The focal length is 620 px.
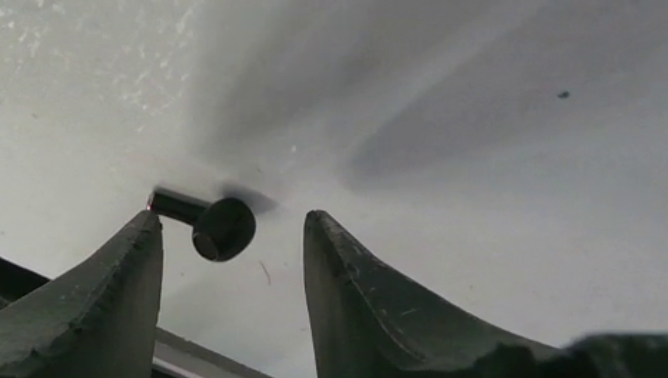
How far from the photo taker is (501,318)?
0.207m

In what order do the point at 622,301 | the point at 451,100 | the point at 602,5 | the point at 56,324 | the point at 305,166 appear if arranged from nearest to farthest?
the point at 56,324, the point at 602,5, the point at 451,100, the point at 305,166, the point at 622,301

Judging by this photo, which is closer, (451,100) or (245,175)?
(451,100)

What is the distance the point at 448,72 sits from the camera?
12.4 cm

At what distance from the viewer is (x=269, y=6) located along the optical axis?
115mm

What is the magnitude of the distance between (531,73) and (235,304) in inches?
5.54

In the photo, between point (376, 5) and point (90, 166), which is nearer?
point (376, 5)

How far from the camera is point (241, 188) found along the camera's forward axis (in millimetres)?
165

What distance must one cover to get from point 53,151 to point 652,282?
0.165 m

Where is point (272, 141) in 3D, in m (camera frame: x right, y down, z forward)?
(-0.015, -0.012, 0.148)

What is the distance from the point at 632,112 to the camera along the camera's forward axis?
0.129m

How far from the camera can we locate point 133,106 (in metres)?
0.142

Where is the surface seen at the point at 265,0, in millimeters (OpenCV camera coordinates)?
(-13, -35, 114)

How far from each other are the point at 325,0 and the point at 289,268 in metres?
0.105

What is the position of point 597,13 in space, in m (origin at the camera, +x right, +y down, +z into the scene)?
(0.044, -0.030, 0.111)

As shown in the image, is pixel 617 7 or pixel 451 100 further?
pixel 451 100

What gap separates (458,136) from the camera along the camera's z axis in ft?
0.459

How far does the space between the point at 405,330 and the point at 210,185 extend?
0.098 meters

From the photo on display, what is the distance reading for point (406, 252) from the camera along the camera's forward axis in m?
0.182

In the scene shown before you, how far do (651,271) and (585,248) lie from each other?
0.019 m

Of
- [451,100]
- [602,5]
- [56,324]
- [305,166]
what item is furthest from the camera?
[305,166]

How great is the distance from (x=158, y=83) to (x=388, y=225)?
2.88 inches

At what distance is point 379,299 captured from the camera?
91mm
